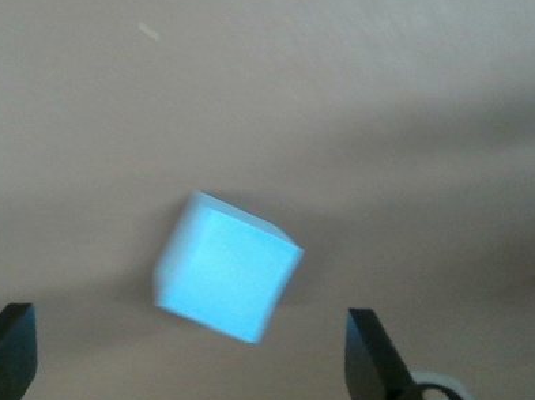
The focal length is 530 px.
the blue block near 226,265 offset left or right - Right 0.4 inches
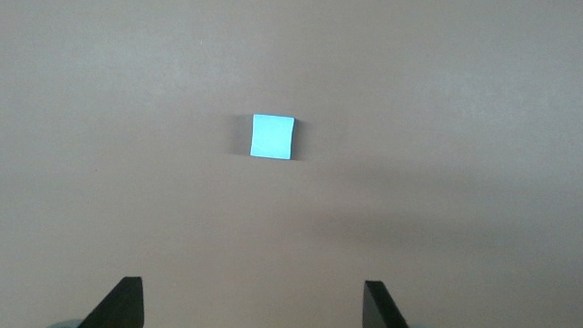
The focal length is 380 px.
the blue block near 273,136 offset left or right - Right 0.2 inches
